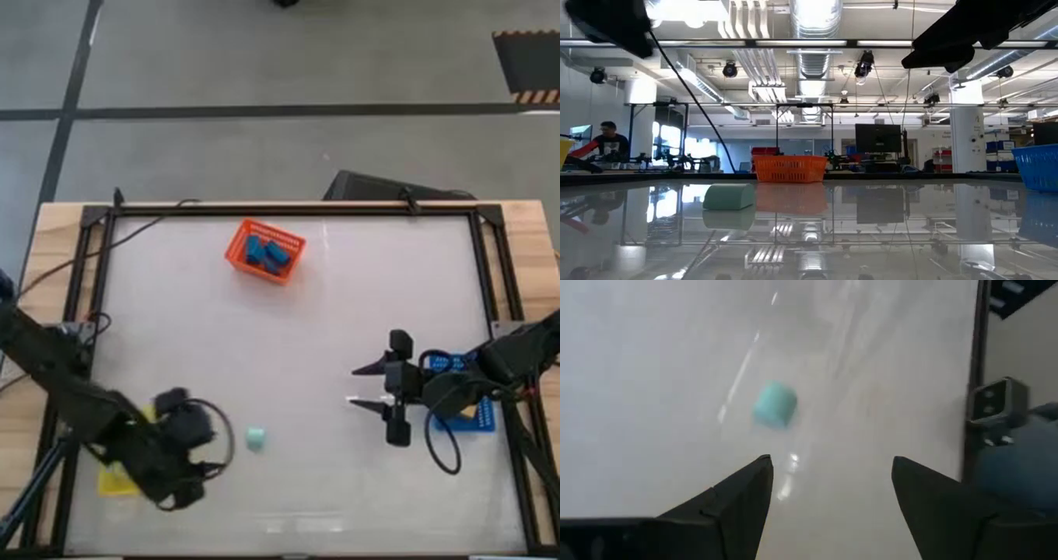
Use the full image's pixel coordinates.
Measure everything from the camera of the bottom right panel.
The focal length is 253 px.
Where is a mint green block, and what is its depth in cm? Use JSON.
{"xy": [774, 407], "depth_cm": 24.1}
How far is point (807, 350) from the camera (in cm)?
26.8
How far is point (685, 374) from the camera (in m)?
0.233
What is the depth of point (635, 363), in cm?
22.5
